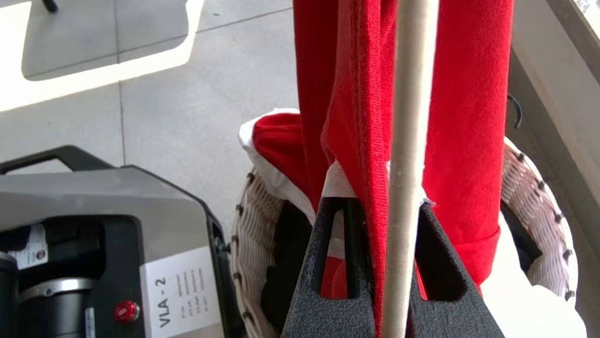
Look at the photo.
Input: How far back from the lens is the surface at (585, 71)?
a. 1.298 metres
b. 0.602 metres
Output: b
Input: Say whether the surface at (287, 85) is located less than 2 metres from the camera that shot this.
a. No
b. Yes
Output: b
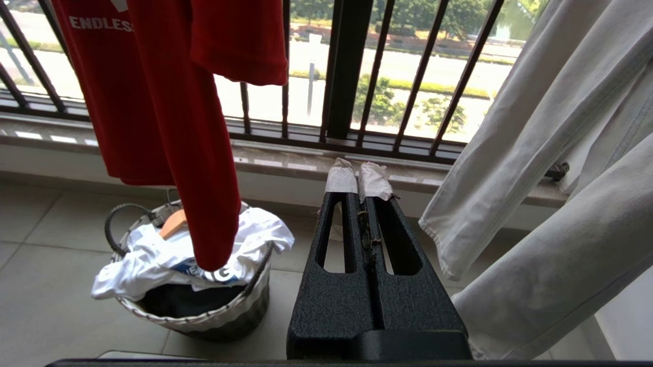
Input: How far back from the lens is the woven basket at (203, 316)?
a. 0.696 metres
b. 1.239 metres
Output: a
Input: Say whether the white garment at (153, 255) is located less than 1.5 metres from the camera that shot this.
a. Yes
b. No
Output: a
